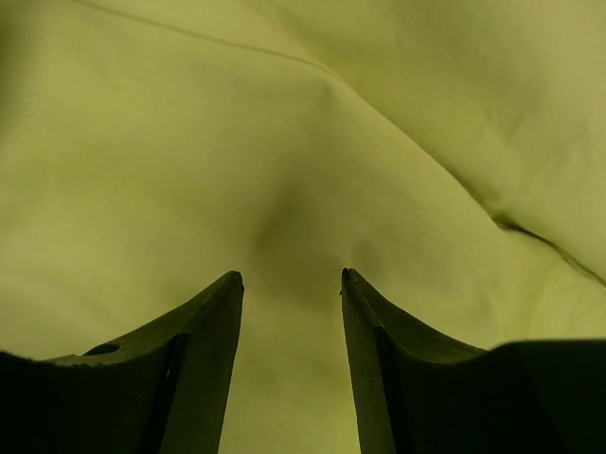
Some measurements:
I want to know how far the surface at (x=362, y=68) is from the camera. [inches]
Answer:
~6.0 in
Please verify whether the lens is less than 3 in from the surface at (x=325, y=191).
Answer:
no
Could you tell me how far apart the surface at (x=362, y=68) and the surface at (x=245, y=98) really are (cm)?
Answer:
~5.0 cm
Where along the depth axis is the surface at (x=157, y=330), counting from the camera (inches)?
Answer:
~3.4 in
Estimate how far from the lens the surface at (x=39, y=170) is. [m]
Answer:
~0.161 m
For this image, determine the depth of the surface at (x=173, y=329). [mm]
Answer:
~87 mm
